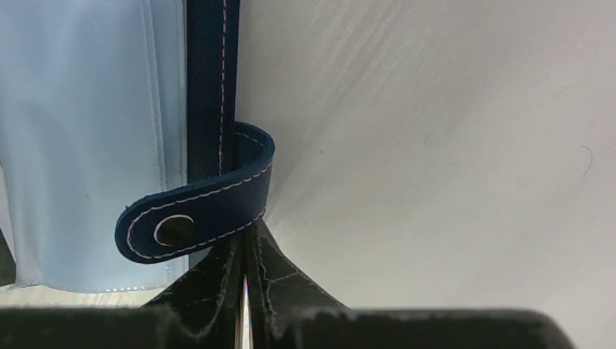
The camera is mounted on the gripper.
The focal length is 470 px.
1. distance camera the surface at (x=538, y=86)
14.5 cm from the camera.
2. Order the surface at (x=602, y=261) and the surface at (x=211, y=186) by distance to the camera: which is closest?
The surface at (x=211, y=186) is nearer the lens.
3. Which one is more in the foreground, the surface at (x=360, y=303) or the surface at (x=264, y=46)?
I'd say the surface at (x=264, y=46).
